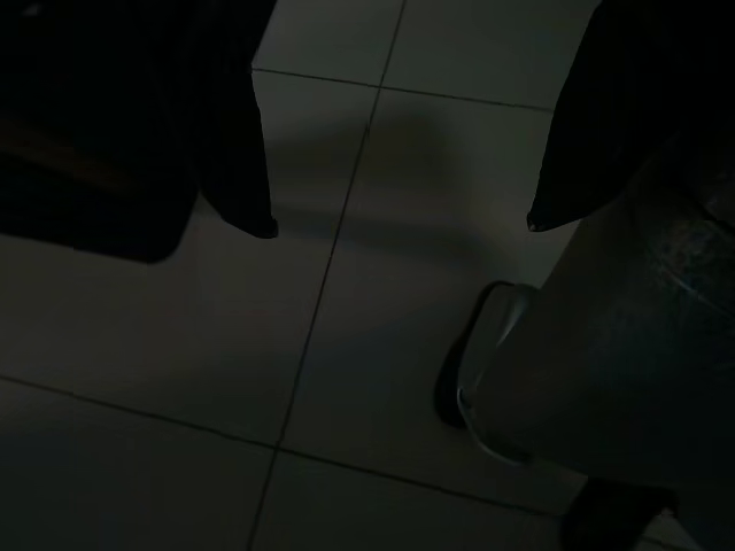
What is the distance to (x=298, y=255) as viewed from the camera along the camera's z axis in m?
0.649

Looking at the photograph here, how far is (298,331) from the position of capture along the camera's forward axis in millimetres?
615

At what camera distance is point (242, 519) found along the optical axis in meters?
0.548

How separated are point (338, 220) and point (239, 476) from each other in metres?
0.364

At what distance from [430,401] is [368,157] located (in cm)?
36.8

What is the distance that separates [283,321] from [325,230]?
14.5cm

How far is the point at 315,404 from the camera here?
1.910ft

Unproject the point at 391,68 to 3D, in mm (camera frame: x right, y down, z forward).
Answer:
(38, -355, 748)

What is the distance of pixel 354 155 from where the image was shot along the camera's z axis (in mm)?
698

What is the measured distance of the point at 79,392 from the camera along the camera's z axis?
60.9 cm

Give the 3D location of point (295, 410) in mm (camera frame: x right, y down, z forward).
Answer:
(-92, 161, 581)

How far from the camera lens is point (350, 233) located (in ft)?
2.145

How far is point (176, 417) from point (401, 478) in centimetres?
29.7

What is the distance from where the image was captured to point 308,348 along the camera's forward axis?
1.988ft

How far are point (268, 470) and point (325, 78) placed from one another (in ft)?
1.974

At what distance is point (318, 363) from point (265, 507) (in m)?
0.184

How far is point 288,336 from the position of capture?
0.613 m

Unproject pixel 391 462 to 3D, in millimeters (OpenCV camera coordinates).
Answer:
(28, 217, 556)
